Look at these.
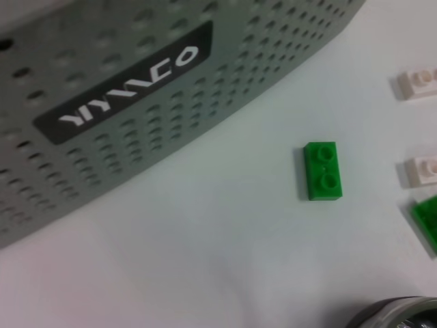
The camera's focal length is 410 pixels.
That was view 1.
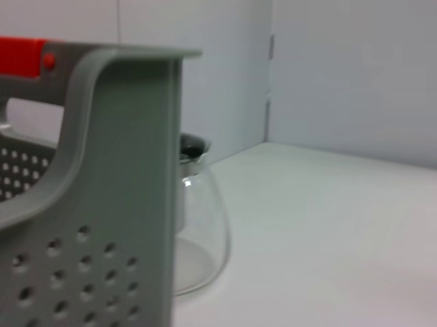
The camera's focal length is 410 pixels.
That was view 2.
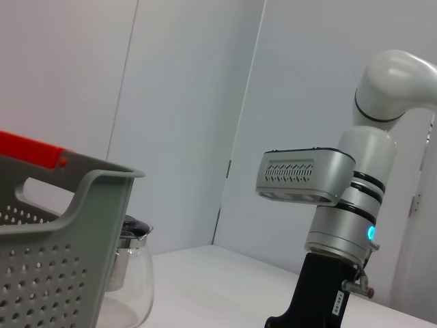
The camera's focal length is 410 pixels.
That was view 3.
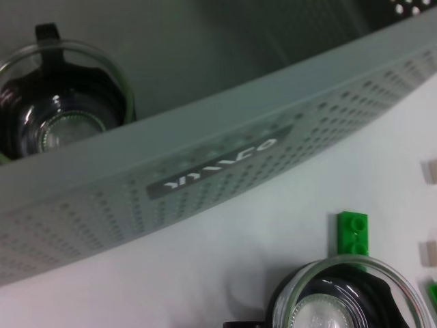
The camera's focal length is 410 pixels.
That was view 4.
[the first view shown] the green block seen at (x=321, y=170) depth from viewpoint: 23.3 cm.
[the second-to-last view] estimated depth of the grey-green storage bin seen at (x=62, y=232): 27.6 cm.
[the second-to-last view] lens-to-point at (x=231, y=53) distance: 92.0 cm.
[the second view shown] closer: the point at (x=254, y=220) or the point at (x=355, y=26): The point at (x=254, y=220).
